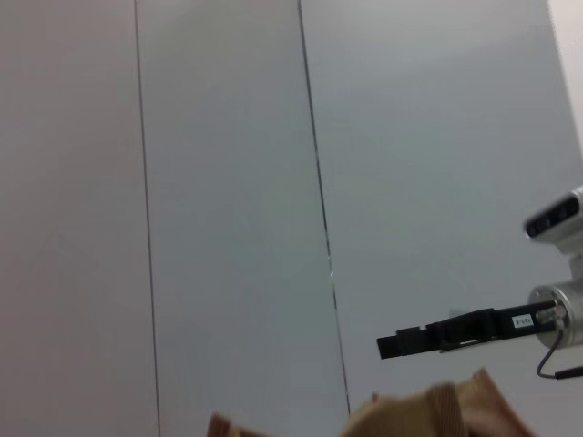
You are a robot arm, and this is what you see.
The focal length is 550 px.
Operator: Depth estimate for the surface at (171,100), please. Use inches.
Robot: 29.0
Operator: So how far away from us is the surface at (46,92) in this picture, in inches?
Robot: 22.8
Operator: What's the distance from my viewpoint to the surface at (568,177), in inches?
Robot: 31.9
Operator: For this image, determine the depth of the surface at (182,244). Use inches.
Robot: 28.0
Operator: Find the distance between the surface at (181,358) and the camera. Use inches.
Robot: 26.4
